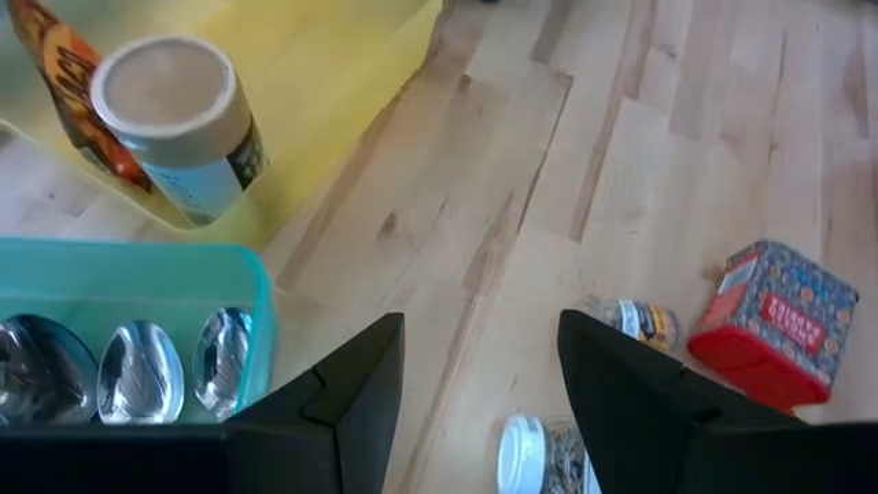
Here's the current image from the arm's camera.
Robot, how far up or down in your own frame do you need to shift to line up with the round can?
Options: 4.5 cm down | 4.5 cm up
4.5 cm up
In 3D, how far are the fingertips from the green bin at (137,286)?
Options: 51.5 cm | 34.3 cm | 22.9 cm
22.9 cm
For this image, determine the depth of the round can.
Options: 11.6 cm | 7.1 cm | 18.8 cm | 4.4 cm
18.8 cm
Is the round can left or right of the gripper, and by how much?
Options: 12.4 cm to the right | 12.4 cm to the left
12.4 cm to the left
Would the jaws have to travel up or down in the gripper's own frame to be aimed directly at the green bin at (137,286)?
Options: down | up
down
